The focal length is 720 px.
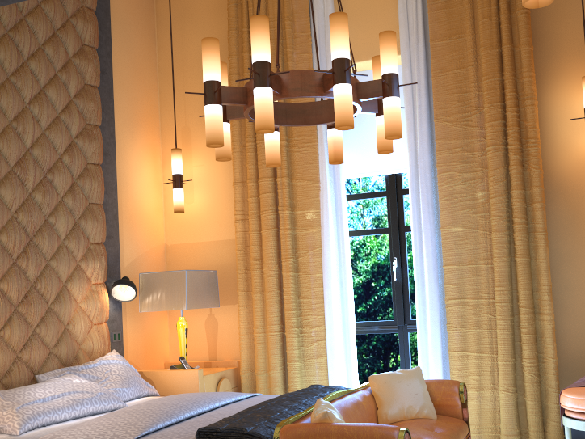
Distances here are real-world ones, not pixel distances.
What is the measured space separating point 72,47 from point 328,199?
2146 mm

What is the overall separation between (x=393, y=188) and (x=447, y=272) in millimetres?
918

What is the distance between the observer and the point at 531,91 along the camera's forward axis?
16.2ft

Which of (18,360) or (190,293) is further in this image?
(190,293)

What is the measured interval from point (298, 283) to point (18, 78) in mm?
2427

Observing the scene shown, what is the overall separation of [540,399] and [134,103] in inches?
155

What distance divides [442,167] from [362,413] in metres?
2.04

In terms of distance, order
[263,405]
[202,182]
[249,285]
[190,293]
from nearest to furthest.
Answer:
1. [263,405]
2. [190,293]
3. [249,285]
4. [202,182]

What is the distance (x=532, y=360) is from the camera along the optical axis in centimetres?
478

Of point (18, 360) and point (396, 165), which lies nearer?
point (18, 360)

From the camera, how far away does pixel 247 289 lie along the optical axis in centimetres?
576

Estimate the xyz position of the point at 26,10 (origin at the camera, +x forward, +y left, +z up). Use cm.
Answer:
(492, 175, 137)

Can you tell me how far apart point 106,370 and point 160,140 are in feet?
7.33

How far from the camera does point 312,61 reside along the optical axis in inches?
224

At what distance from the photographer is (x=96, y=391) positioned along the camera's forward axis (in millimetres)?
4454

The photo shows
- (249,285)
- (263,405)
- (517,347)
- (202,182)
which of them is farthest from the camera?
(202,182)

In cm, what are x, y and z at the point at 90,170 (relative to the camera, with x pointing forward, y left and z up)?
(535, 147, 35)

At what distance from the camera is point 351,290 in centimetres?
552

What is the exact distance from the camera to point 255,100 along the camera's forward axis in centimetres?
331

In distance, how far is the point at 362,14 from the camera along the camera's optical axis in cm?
572

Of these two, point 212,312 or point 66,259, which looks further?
point 212,312

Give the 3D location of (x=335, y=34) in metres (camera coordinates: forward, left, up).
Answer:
(3.32, -0.20, 0.85)

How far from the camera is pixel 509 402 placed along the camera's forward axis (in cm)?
481
